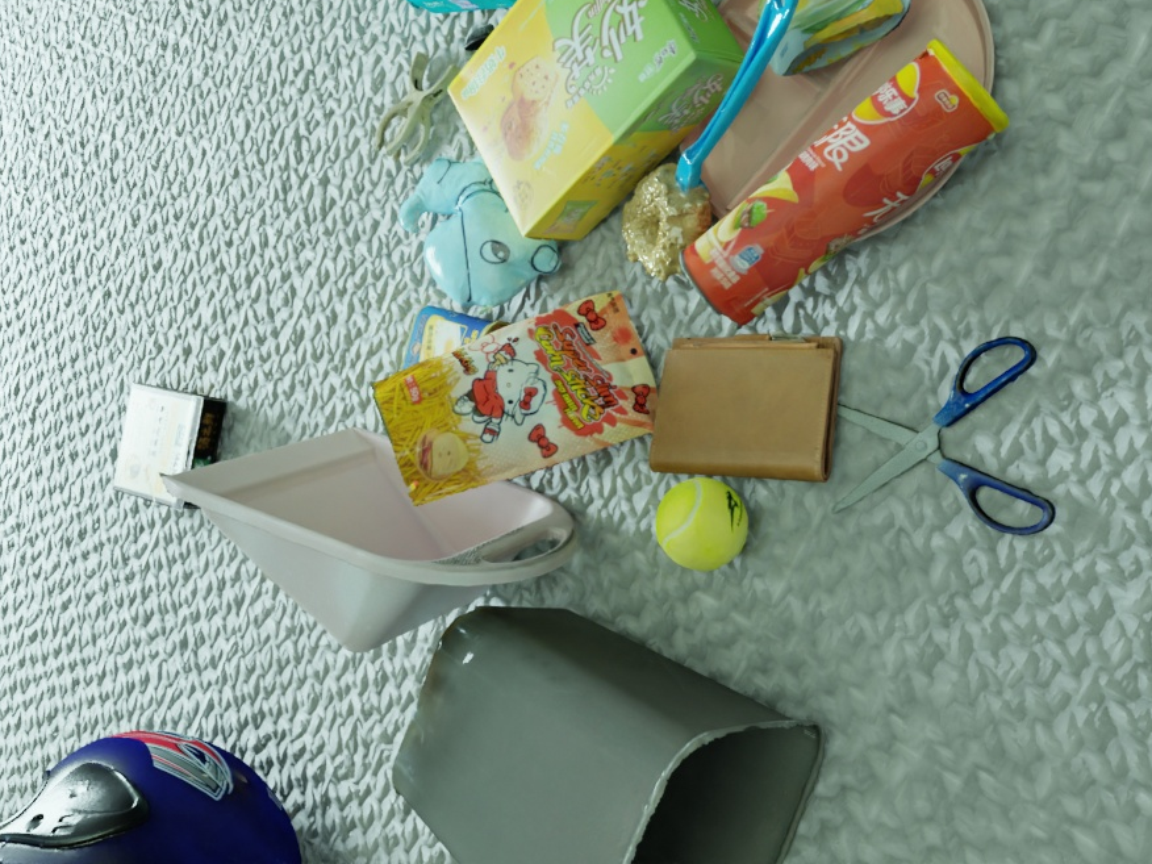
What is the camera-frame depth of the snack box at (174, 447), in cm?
119.9
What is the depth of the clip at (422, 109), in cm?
108.0
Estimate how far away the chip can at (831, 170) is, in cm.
79.4
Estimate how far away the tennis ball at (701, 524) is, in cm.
85.5
